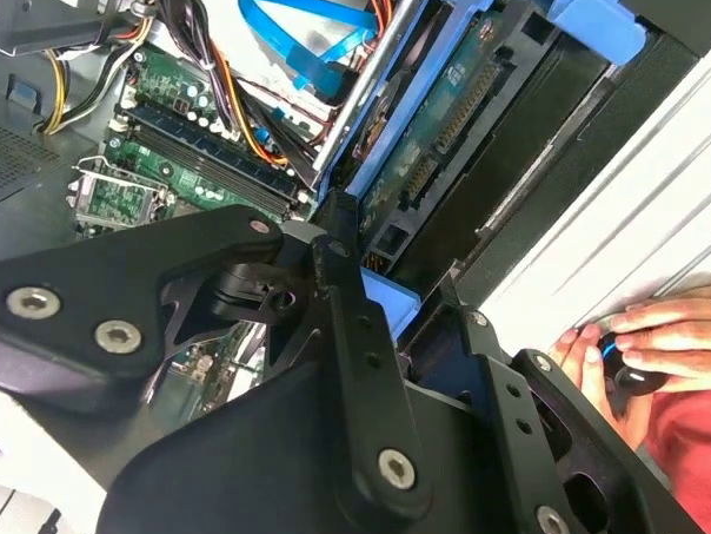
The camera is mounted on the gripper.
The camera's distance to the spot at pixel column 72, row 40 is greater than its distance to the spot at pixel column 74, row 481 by 18.8cm.
